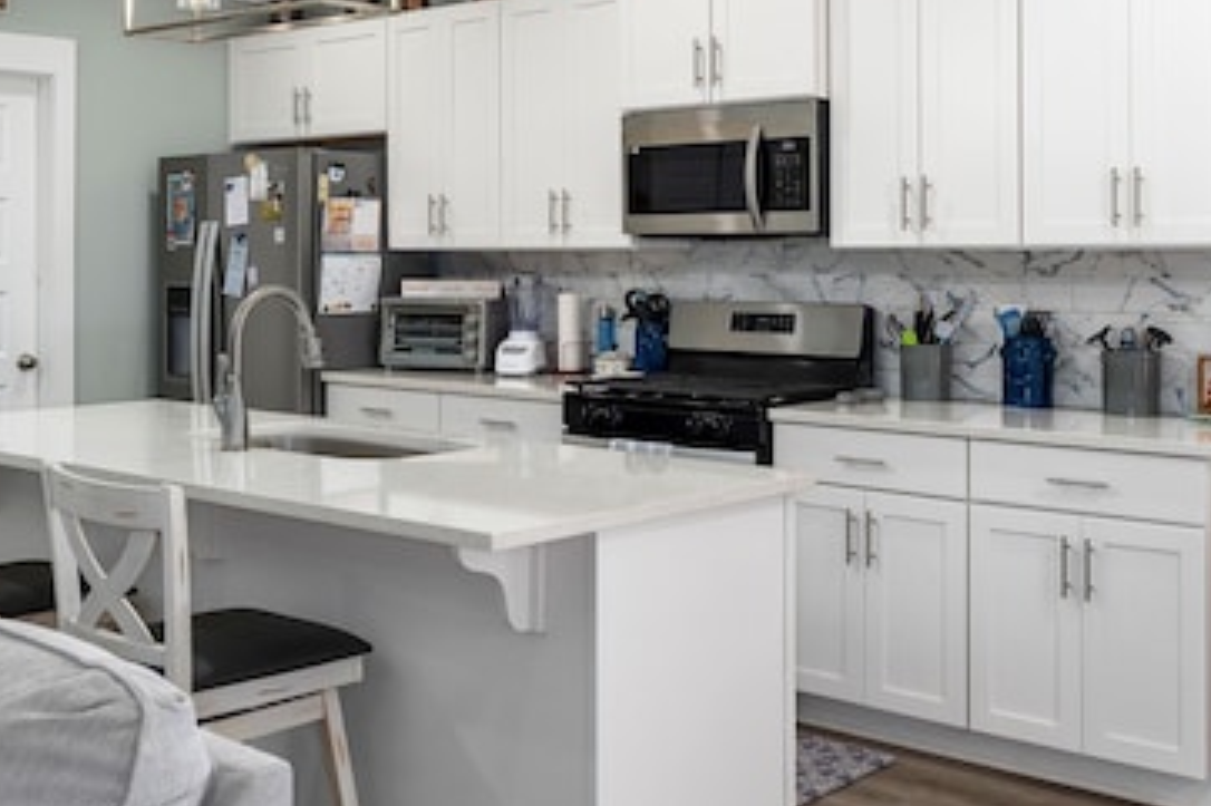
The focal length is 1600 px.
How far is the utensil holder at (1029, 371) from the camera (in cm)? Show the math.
Endpoints: (1029, 334), (1029, 409)
Actual size: about 20.5 cm
Size in the image = 409 - 334 = 75 px
Distance from the camera = focal length * actual size / size in the image = 1600 * 20.5 / 75 = 437.3 cm
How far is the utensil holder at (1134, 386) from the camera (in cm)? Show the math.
Endpoints: (1131, 346), (1131, 417)
Actual size: about 18.4 cm
Size in the image = 417 - 346 = 71 px
Distance from the camera = focal length * actual size / size in the image = 1600 * 18.4 / 71 = 414.6 cm
